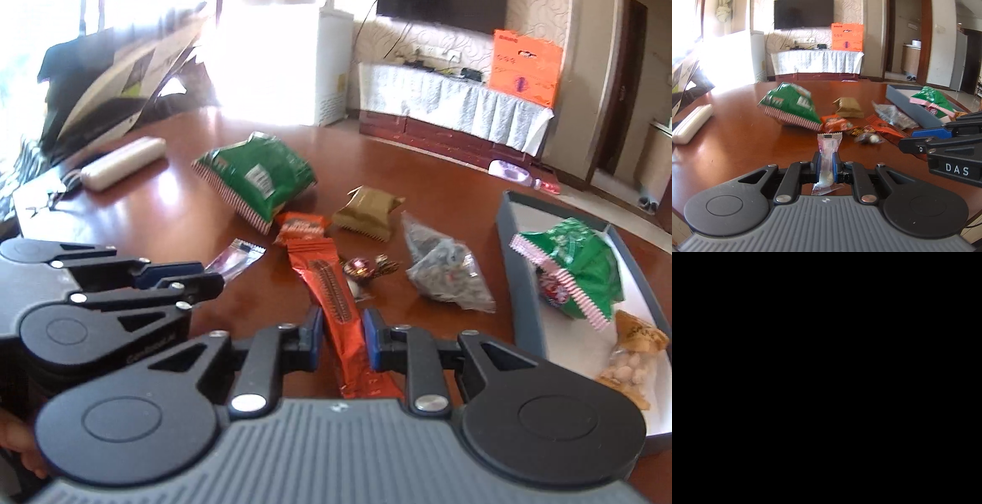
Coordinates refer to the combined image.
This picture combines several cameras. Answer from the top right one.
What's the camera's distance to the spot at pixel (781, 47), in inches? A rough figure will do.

88 inches

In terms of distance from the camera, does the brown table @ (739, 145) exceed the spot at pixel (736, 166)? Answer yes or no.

Yes

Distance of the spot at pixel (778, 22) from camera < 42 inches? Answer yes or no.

No

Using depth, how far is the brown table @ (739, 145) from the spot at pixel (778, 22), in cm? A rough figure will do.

248 centimetres

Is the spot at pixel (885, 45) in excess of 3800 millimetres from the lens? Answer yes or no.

No

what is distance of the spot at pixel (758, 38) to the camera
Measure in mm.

1813 millimetres

